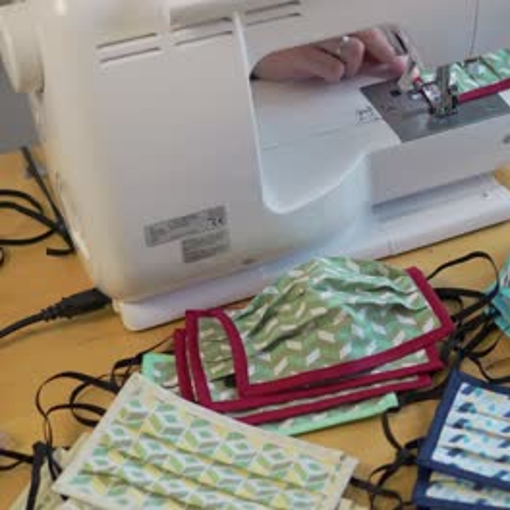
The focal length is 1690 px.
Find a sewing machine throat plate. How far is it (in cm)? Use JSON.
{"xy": [420, 111], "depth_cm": 120.3}
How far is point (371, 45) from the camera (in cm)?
122.5
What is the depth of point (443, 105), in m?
1.196
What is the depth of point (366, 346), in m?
1.123
